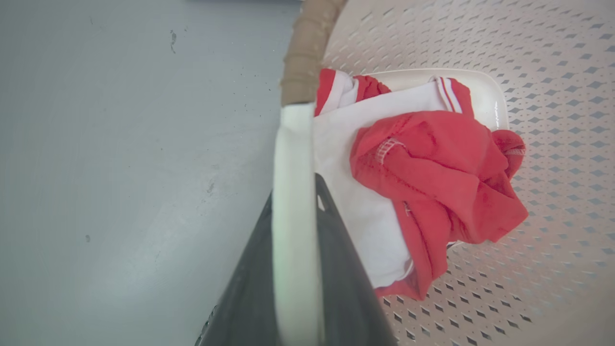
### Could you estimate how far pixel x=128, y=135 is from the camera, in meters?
0.434m or so.

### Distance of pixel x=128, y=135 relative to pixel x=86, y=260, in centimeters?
My estimate is 24.9cm.

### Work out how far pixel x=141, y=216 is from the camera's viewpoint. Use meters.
Estimated at 0.439m.

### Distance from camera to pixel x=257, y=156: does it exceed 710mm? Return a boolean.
false

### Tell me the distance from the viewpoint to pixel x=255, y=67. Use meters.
Around 0.465m.

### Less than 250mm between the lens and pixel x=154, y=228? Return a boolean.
false

